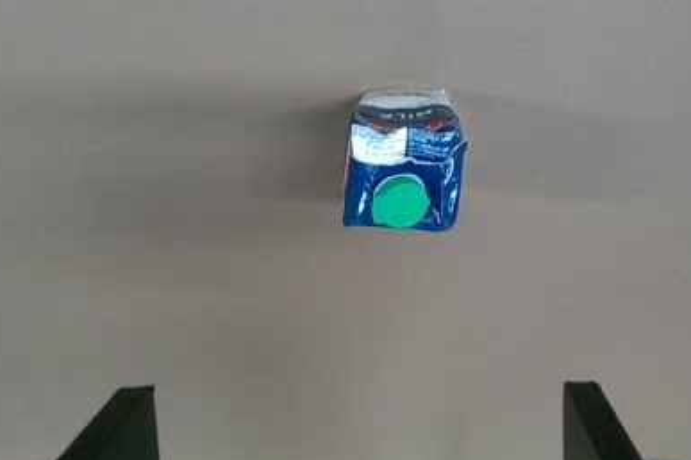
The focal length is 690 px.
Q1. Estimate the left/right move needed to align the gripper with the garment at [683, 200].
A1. I don't see the garment anywhere in the frame.

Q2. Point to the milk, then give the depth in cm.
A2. [402, 180], 41.0 cm

